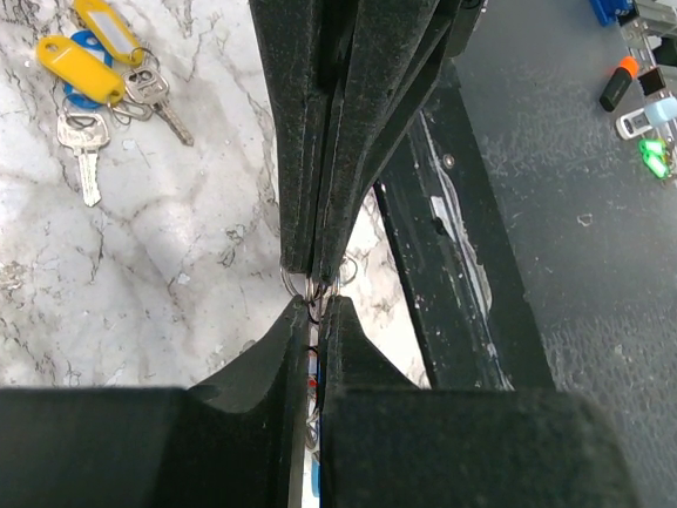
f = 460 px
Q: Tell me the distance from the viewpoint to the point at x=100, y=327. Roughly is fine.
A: Close to 0.23 meters.
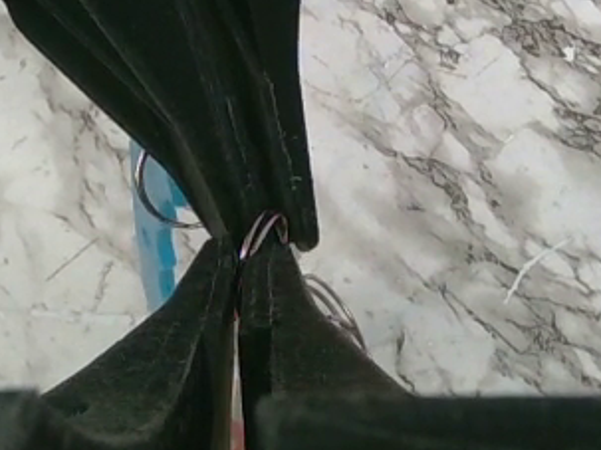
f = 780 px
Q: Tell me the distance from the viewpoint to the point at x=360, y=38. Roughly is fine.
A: Close to 0.41 meters.
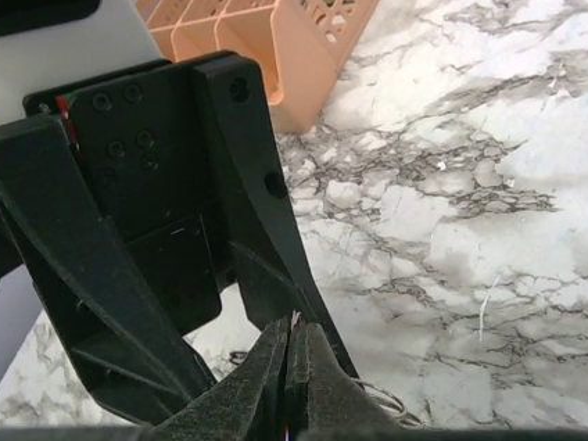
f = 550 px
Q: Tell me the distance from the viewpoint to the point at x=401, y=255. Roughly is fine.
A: Close to 0.36 meters.
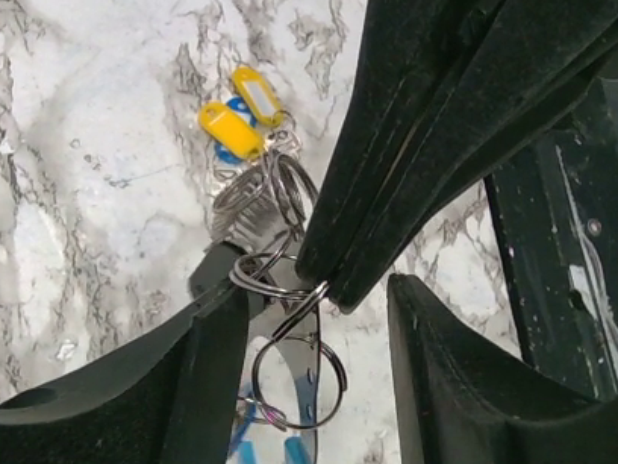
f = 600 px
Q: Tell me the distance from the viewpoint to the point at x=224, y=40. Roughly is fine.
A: Close to 0.41 meters.
